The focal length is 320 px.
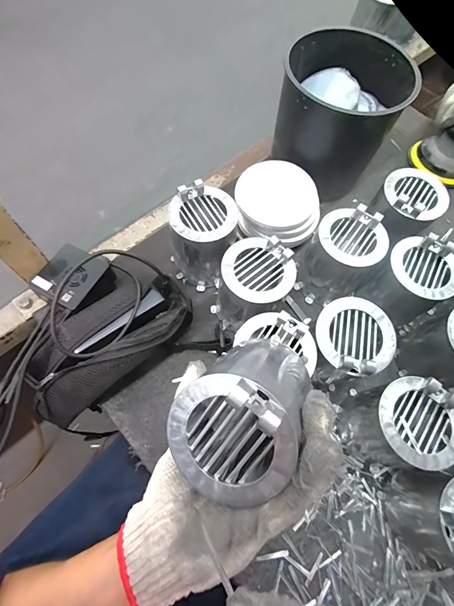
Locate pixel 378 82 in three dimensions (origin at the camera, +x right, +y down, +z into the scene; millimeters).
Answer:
(229, -332, 490)

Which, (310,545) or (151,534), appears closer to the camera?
(151,534)

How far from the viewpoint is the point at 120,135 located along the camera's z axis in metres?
0.635

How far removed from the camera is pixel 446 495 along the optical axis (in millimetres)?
301

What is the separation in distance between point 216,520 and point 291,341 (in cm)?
18.7

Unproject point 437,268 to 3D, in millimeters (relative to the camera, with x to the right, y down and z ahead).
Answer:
(260, -43, 402)

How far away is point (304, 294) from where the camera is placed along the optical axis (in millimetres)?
493

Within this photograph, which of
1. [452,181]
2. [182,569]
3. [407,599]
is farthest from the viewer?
[452,181]

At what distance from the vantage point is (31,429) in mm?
1112

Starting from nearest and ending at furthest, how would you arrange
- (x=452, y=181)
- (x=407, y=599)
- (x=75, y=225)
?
(x=407, y=599), (x=75, y=225), (x=452, y=181)

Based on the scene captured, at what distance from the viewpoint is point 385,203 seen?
17.87 inches

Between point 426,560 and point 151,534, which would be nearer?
point 151,534

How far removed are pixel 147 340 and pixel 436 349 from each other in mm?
339

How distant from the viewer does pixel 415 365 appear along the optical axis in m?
0.417

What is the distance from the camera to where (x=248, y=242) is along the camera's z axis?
39.8cm

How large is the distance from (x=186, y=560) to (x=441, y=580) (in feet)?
1.141

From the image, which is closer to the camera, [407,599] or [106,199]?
[407,599]

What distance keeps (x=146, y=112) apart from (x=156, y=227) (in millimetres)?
306

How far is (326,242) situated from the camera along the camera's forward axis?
0.403m

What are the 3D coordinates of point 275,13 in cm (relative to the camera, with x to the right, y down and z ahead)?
(12.1, -72.0, 80.9)

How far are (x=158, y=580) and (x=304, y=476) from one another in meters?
0.119

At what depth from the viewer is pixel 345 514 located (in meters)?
0.385

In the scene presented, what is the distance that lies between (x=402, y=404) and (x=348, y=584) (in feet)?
0.701
